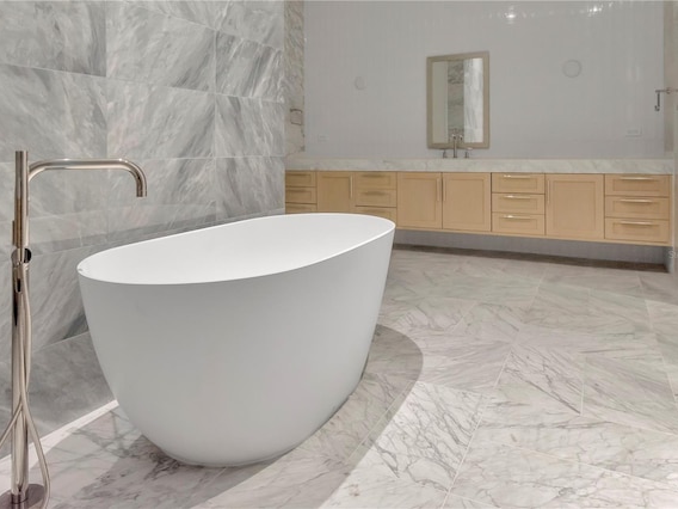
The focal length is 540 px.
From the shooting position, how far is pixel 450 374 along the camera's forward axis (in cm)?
229

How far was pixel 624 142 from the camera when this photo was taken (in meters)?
4.57

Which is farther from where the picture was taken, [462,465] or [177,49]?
[177,49]

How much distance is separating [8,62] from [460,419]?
1.89 metres

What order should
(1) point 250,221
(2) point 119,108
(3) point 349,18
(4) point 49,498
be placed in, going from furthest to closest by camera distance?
(3) point 349,18 → (1) point 250,221 → (2) point 119,108 → (4) point 49,498

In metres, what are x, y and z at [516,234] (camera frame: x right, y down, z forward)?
(1.47, -0.16, 4.48)

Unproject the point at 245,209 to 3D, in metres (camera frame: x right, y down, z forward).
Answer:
(-0.50, -0.24, 2.82)

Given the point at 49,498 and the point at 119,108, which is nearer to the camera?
the point at 49,498

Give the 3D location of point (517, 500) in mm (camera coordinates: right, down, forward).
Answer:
(475, 654, 1435)

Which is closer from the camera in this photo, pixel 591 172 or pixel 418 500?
pixel 418 500

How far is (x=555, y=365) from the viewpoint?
237 cm

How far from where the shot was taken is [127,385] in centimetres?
145

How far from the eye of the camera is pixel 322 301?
161cm

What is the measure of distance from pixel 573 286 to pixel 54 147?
3.34 m

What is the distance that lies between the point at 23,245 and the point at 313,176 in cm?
409

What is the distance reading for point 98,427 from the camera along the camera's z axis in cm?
185

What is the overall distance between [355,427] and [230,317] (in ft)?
2.36

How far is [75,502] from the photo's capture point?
1427 millimetres

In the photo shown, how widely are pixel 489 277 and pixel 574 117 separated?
177cm

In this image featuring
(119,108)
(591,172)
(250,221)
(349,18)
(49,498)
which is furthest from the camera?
(349,18)

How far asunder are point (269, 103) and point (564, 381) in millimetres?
2040

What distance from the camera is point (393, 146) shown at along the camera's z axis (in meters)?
5.54

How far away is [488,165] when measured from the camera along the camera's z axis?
14.7 feet
